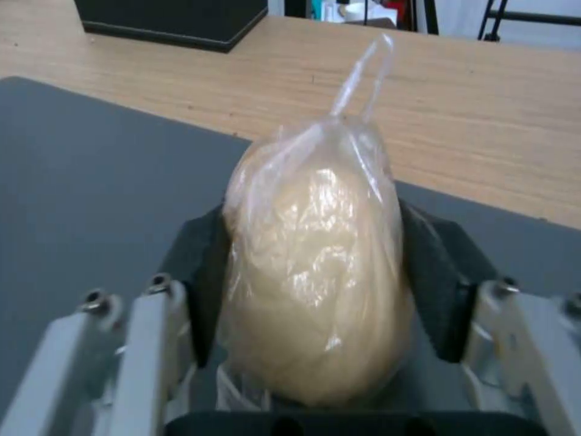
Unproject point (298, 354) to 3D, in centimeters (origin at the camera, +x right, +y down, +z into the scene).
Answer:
(0.2, 3.1, 9.0)

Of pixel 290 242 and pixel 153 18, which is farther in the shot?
pixel 153 18

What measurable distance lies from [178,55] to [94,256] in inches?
7.97

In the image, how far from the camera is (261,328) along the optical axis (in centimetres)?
9.4

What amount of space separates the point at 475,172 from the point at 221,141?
0.16 meters

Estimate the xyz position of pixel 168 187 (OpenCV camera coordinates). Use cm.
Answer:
(-7.4, -1.4, 17.9)

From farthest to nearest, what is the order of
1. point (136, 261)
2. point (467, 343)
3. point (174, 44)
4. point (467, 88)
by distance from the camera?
1. point (174, 44)
2. point (467, 88)
3. point (136, 261)
4. point (467, 343)

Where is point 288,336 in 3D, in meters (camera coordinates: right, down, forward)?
(-0.001, 0.027, 0.091)

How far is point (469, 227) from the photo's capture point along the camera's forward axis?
0.15m

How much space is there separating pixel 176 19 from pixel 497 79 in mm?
321

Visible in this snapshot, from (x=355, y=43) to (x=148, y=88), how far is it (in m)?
0.20

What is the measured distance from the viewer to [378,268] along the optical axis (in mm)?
93

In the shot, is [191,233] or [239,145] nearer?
[191,233]

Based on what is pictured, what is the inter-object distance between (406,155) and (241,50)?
0.19 m

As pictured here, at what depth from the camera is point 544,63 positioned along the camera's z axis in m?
0.27

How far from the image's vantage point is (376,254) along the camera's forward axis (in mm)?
94

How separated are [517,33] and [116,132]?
2.68 metres

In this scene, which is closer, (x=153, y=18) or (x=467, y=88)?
(x=467, y=88)

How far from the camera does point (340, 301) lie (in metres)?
0.09

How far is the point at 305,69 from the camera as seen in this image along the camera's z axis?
0.893 ft

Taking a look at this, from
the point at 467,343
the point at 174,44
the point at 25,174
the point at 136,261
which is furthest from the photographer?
the point at 174,44

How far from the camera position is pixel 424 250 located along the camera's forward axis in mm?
94

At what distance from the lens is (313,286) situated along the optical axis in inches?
3.56
